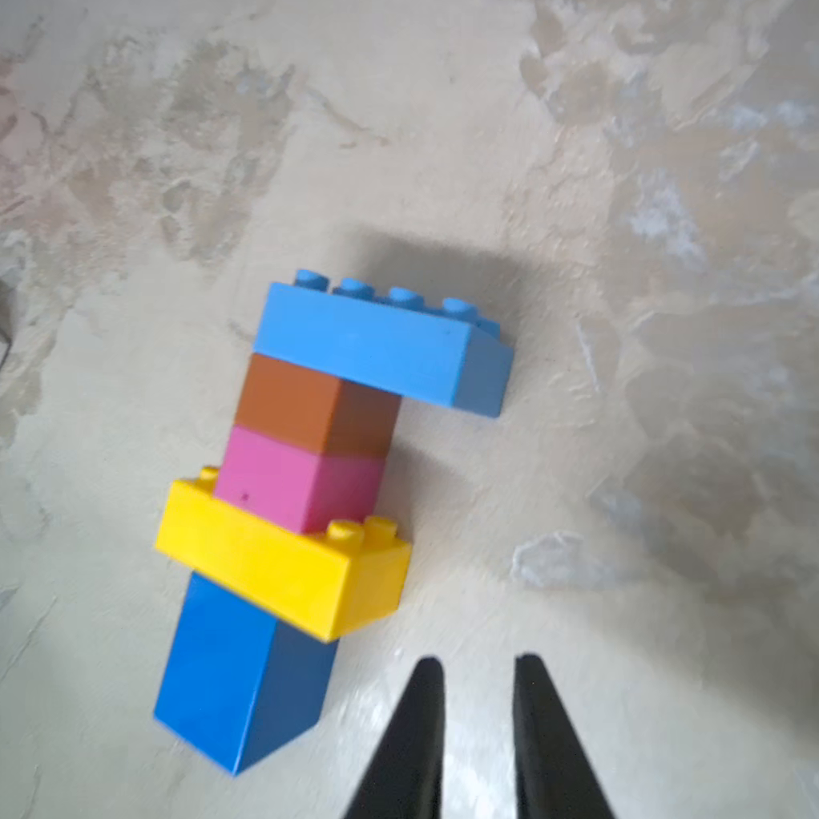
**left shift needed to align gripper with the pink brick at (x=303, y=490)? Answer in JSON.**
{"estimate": true}

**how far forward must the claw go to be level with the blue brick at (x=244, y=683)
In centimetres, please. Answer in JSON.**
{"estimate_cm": 3}

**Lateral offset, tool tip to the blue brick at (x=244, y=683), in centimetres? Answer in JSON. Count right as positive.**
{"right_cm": -6}

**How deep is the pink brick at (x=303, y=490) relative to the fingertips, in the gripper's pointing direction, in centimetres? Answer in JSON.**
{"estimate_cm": 5}

